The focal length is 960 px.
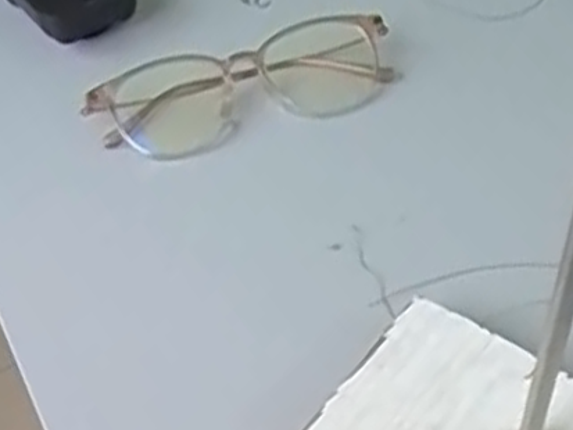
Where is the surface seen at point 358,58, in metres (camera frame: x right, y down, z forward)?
(0.032, -0.069, 0.424)

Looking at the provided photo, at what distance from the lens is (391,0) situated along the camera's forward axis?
451mm

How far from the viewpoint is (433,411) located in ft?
0.94

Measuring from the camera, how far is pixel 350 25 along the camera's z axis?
0.42m

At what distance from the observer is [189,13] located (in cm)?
46.3

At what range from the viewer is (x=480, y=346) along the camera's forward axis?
0.30m

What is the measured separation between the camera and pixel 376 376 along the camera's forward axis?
0.30 metres

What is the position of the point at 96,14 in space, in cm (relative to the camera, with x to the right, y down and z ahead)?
(-8.7, -9.2, 44.0)

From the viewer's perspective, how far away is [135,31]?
46.3cm

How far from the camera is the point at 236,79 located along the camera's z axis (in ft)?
1.37

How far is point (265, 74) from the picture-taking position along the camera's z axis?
41.8 centimetres

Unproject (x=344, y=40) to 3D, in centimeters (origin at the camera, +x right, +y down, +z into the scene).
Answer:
(2.6, -7.7, 42.3)
